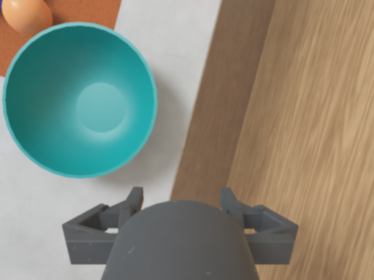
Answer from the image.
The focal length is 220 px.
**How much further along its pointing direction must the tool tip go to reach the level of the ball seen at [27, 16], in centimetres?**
About 10.6cm.

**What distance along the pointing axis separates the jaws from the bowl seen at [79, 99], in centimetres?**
Still 11.1cm.

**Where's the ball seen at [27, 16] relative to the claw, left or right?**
Looks like left.

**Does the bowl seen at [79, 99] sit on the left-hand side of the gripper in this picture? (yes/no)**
Yes

